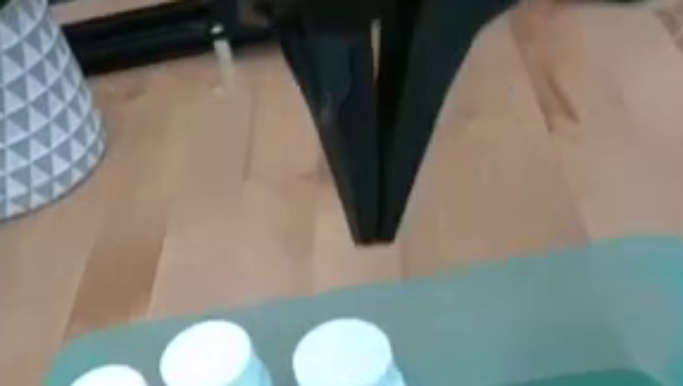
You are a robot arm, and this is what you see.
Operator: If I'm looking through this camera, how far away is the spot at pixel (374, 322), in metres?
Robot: 0.313
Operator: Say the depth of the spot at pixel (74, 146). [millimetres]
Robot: 531
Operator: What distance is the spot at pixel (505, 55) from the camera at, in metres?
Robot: 0.570
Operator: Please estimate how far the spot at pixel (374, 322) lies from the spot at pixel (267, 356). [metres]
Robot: 0.048
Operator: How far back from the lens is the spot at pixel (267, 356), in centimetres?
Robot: 32.0
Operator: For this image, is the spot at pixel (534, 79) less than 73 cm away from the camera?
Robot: Yes.
